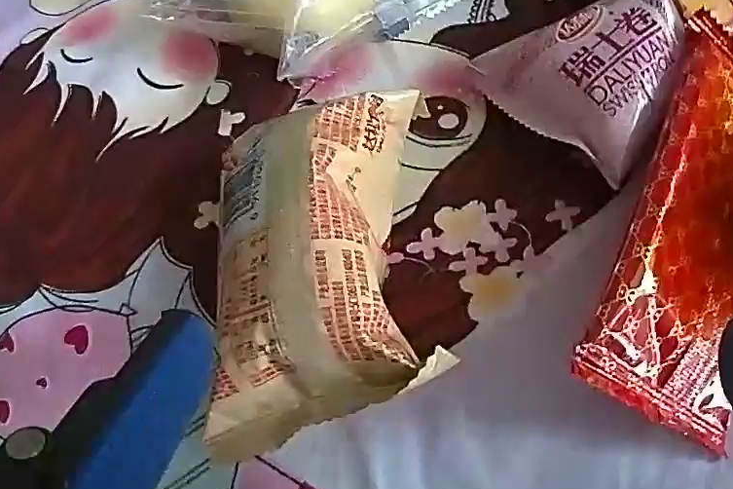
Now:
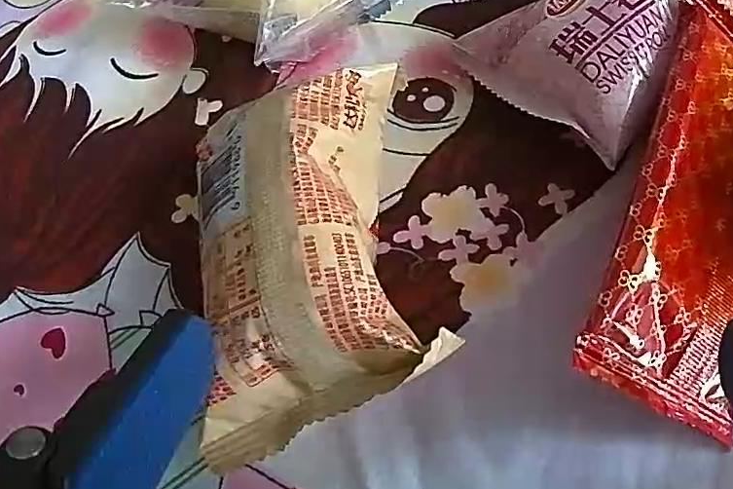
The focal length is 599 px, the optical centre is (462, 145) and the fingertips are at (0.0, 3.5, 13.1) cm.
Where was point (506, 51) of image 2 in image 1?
[519, 73]
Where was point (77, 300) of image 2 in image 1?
[101, 299]
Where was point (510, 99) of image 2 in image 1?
[521, 119]
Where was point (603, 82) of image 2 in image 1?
[609, 105]
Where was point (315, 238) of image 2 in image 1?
[326, 253]
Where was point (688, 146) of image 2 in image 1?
[689, 168]
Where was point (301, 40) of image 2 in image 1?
[322, 57]
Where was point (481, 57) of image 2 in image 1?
[495, 78]
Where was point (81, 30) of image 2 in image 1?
[108, 39]
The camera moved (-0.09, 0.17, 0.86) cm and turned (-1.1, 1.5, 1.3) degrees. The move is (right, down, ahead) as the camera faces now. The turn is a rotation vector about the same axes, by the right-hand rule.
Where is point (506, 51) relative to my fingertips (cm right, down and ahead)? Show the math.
Match in image 1: (519, 73)
Lens distortion: small
With the camera's turn undone = (519, 73) rotated by (1.1, -1.5, -1.3) degrees = (502, 60)
Parallax in y = 60 - 51 = 9 px, too small to triangulate
Depth by eye ~ 17.5 cm
Right of the camera = (x - centre x) * depth / focal length = (506 - 462) * 17.5 / 599 = 1.3 cm
Down from the camera = (y - centre y) * depth / focal length = (51 - 145) * 17.5 / 599 = -2.7 cm
From the fingertips = (right, down, depth) - fingertips = (1.3, -2.7, 17.5) - (0.0, 3.5, 13.1) = (1.3, -6.2, 4.4) cm
Between the fingers? no
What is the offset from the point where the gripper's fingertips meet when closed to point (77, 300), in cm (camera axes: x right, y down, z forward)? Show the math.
Match in image 1: (101, 299)
Lens distortion: too large to triangulate
Depth by eye ~ 14.8 cm
Right of the camera ~ -11.5 cm
Down from the camera ~ 4.6 cm
From the fingertips = (right, down, depth) - fingertips = (-11.5, 4.6, 14.8) - (0.0, 3.5, 13.1) = (-11.5, 1.1, 1.7) cm
Between the fingers? no
